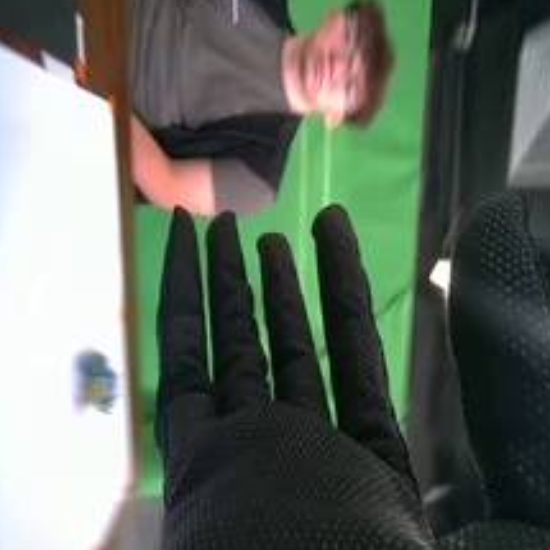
### Check whether the distance from the camera to the spot at (11, 103) exceeds 20 in.
A) Yes
B) No
B) No

### What's the camera-distance offset of the spot at (144, 72) beyond the spot at (116, 315)?
A) 23 in
B) 14 in
B) 14 in

### What depth would a depth sensor at the camera report for the spot at (16, 159)?
A) 9 in
B) 16 in
A) 9 in

